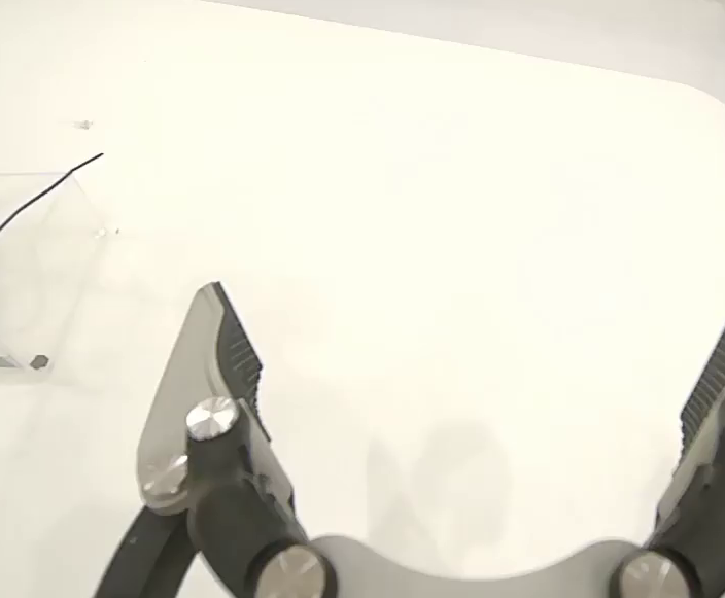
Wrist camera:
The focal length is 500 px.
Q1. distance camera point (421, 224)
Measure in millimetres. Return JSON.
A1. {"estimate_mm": 280}

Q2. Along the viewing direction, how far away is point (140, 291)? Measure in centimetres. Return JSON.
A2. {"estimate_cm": 26.4}

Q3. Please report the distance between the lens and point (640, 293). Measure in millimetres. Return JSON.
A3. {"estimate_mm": 244}

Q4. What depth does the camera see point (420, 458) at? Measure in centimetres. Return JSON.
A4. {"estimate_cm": 20.8}

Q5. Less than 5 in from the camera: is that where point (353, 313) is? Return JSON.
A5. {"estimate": false}

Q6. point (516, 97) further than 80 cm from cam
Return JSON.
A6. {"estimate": false}

